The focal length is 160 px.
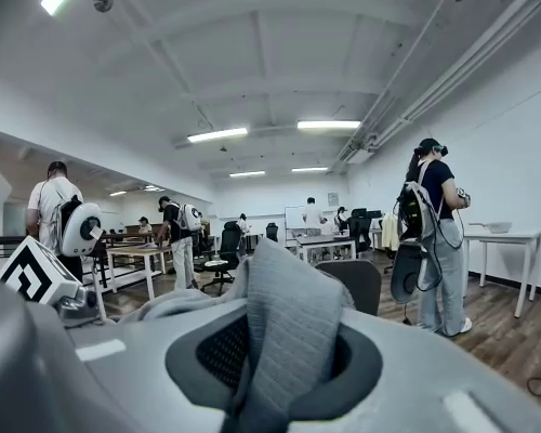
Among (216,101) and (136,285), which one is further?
(216,101)

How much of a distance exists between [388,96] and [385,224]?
8.672 ft

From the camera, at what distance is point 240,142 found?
4.389m

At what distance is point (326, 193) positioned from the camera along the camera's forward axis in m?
6.022

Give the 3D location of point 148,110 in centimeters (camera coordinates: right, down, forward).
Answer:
(-259.5, -221.9, 267.3)

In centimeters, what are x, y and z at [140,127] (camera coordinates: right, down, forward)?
(-286.7, -194.1, 280.2)

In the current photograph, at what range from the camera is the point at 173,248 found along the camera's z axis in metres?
2.248

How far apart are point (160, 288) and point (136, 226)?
4.755 metres

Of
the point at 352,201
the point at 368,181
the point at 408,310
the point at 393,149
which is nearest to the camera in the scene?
the point at 408,310

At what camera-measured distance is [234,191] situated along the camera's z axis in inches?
243.13

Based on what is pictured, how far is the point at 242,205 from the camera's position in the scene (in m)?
6.145

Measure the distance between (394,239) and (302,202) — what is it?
13.345 ft

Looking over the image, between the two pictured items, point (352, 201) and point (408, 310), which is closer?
point (408, 310)

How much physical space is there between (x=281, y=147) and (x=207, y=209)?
11.883ft

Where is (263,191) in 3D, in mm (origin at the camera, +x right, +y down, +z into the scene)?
(-270, -962, 6120)

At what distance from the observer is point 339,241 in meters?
2.107

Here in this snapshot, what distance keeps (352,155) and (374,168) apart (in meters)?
0.806

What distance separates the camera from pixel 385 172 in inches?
144.71

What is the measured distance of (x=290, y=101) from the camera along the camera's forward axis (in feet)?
9.851

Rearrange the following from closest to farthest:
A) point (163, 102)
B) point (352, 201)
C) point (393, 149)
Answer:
point (163, 102) → point (393, 149) → point (352, 201)

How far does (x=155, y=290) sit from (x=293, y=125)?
4506 mm

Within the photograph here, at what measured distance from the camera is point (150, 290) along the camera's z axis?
1946 mm

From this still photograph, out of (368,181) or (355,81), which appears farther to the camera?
(368,181)
